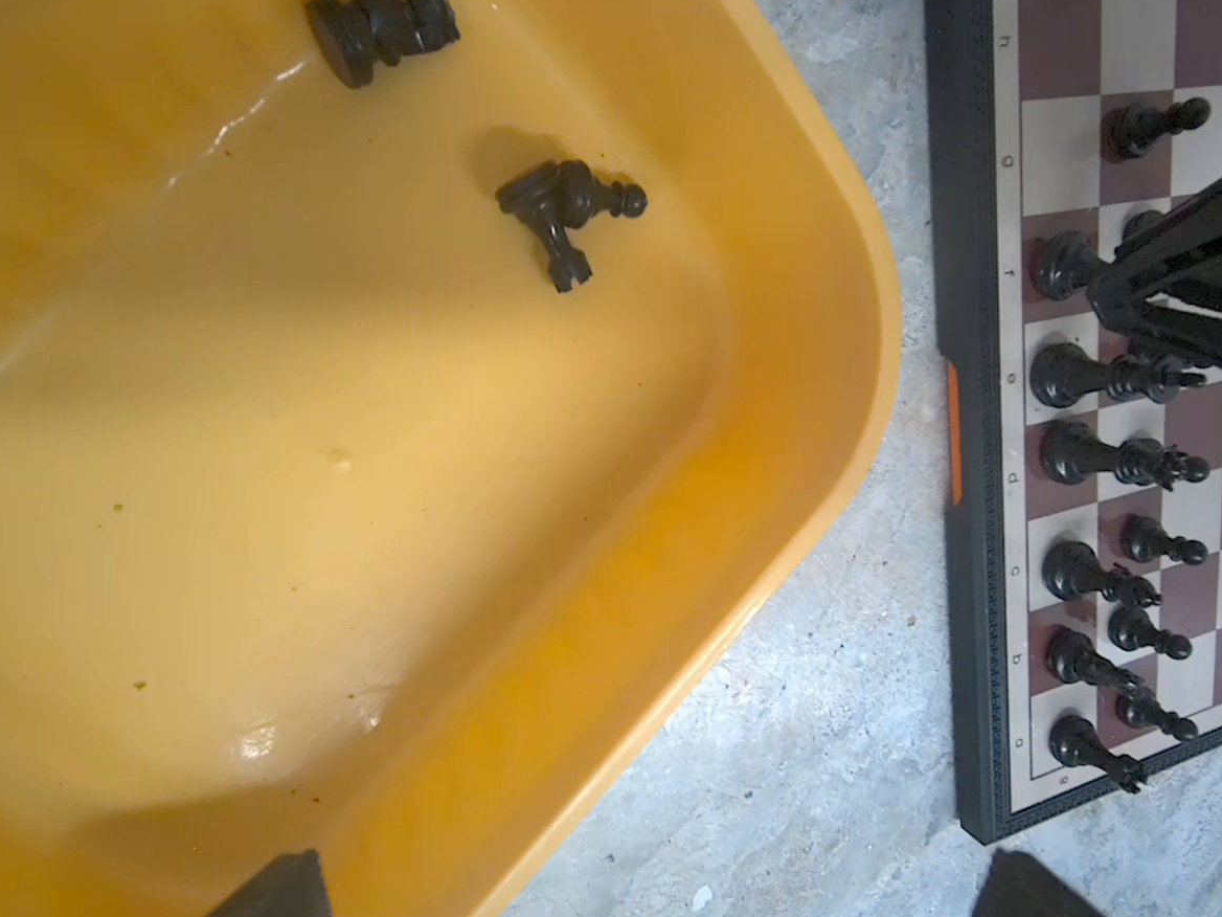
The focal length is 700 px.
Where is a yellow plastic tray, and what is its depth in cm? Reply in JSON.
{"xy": [217, 535], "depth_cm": 17.7}
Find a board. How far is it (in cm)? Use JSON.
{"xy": [1067, 34], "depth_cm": 21.4}
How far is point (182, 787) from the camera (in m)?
0.184
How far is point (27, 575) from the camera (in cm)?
16.6
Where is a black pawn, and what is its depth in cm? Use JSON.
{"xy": [1144, 539], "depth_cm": 25.0}
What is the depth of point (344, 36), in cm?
15.7
